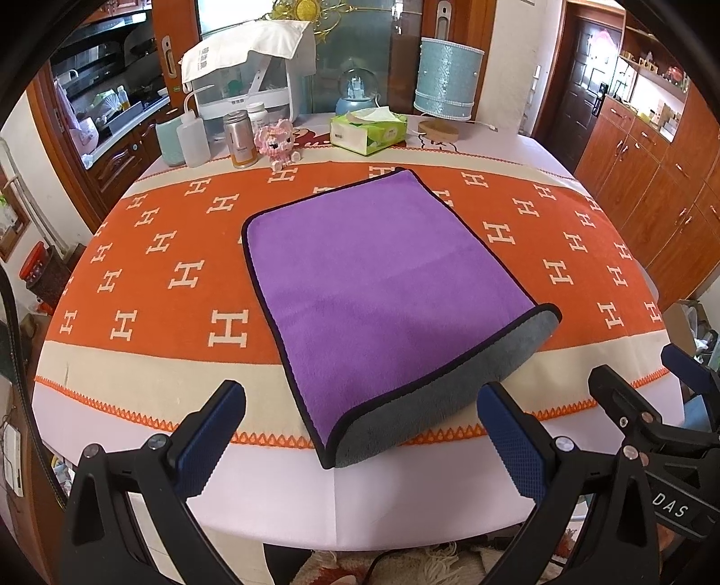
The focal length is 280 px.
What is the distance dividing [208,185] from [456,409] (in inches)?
20.78

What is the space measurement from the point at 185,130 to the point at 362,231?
45.7cm

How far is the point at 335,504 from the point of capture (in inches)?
7.39

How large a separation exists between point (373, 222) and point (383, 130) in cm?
23.5

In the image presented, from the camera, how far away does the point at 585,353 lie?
259 mm

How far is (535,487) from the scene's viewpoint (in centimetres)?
5.7

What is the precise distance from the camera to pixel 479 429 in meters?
0.221

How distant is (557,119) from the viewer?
196.3cm

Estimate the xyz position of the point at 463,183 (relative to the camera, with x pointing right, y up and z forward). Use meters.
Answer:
(0.185, 0.215, 0.431)

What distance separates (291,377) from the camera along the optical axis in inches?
9.61

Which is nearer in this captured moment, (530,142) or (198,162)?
(198,162)

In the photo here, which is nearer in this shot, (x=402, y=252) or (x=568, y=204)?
(x=402, y=252)

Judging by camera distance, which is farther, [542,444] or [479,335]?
[479,335]

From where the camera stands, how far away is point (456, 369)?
0.776ft

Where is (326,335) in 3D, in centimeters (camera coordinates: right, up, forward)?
(-3.1, -3.0, 26.7)

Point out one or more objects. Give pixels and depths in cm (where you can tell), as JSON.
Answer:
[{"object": "pink toy", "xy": [277, 144], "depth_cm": 41.1}, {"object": "blue lamp", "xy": [448, 77], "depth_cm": 39.5}, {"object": "purple towel", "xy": [360, 279], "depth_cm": 30.5}, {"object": "tissue box", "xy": [367, 133], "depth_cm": 42.8}, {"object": "white appliance", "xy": [252, 77]}]

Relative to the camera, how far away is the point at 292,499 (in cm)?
18.8

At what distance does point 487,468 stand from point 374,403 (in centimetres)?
12.7
